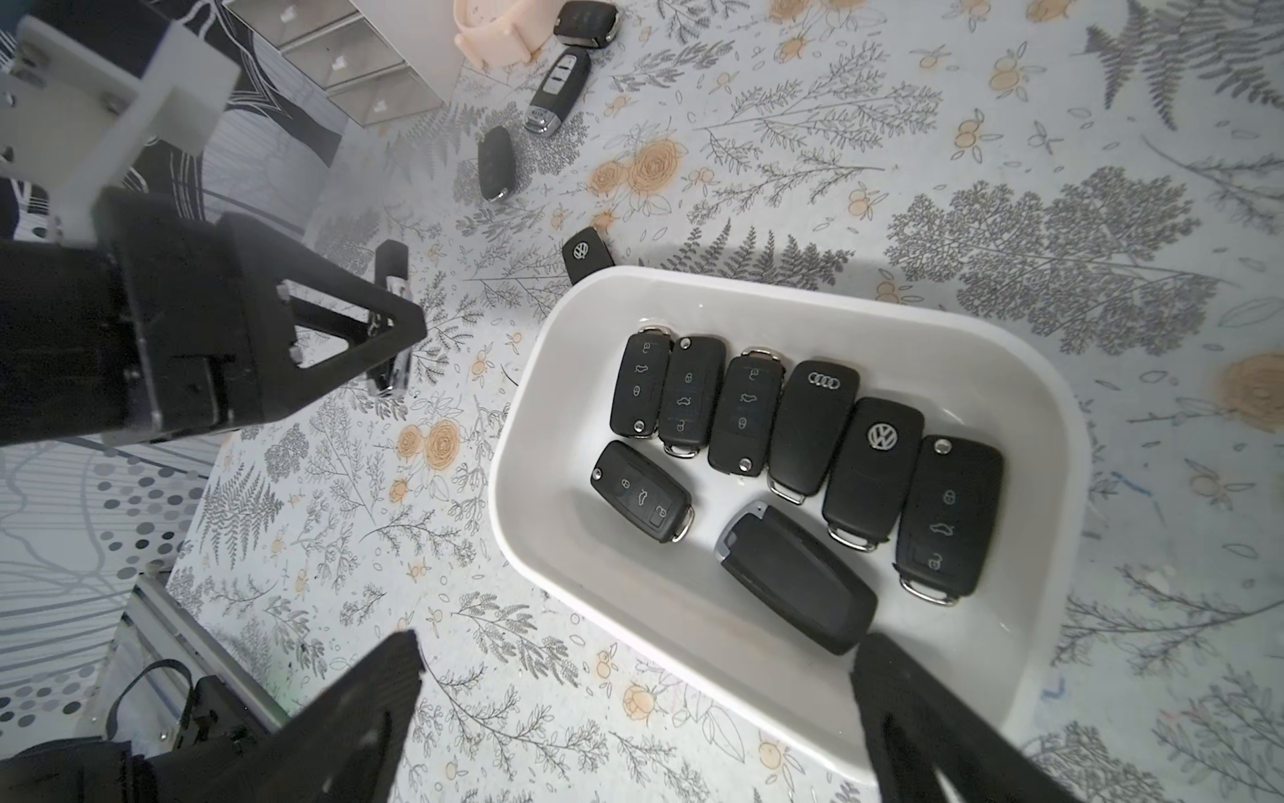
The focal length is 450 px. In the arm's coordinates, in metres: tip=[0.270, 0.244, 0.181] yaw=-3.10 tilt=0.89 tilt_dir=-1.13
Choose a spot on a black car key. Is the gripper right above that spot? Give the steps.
Black car key: pixel (951, 506)
Spot straight below the gripper: (768, 609)
Offset right in the image ≈ 0.084 m
Offset up in the image ≈ 0.042 m
Image right, in the arm's axes = (cos(yaw), sin(yaw)) = (cos(-3.10), sin(-3.10)) = (-0.999, -0.042)
Image up, in the arm's axes = (-sin(yaw), cos(yaw)) = (0.042, -0.999)
Move = offset right · image right + offset up · image up = 0.084 · (-0.999, -0.042) + 0.042 · (0.042, -0.999) = (-0.082, -0.045) m
Goal = tip + move = (0.270, 0.244) + (-0.082, -0.045) = (0.188, 0.199) m
Length of the move = √((-0.082)² + (-0.045)²) = 0.094 m
Lined up (within 0.02 m)? 0.094 ≥ 0.02, so no
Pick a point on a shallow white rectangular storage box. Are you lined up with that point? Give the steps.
Shallow white rectangular storage box: pixel (938, 361)
Spot straight below the gripper: (768, 609)
Offset right in the image ≈ 0.087 m
Offset up in the image ≈ 0.098 m
Image right, in the arm's axes = (cos(yaw), sin(yaw)) = (cos(-3.10), sin(-3.10)) = (-0.999, -0.042)
Image up, in the arm's axes = (-sin(yaw), cos(yaw)) = (0.042, -0.999)
Move = offset right · image right + offset up · image up = 0.087 · (-0.999, -0.042) + 0.098 · (0.042, -0.999) = (-0.083, -0.102) m
Goal = tip + move = (0.270, 0.244) + (-0.083, -0.102) = (0.187, 0.142) m
Length of the move = √((-0.083)² + (-0.102)²) = 0.132 m
Lined up (within 0.02 m)? 0.132 ≥ 0.02, so no
